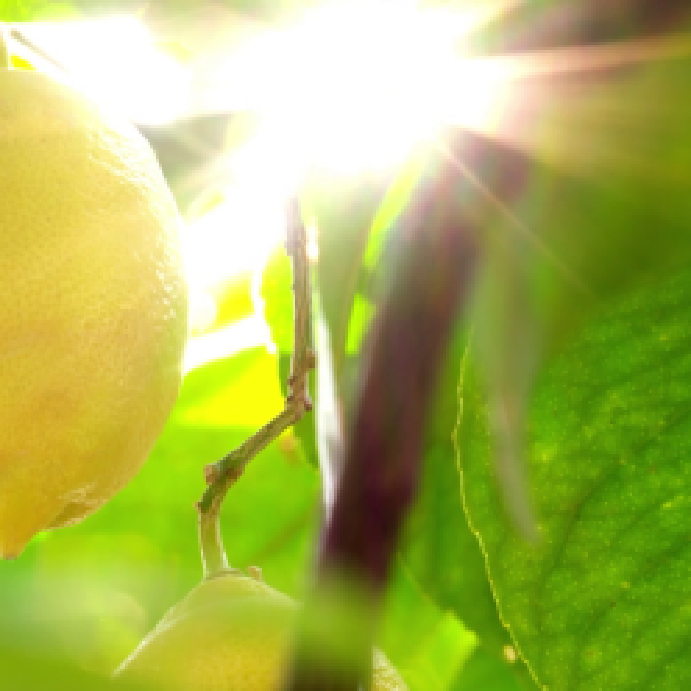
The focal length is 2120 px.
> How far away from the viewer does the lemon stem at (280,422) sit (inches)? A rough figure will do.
Maybe 16 inches.
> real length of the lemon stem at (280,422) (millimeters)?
close to 77 millimeters
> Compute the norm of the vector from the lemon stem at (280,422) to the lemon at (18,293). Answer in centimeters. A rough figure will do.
It's about 8 centimeters.
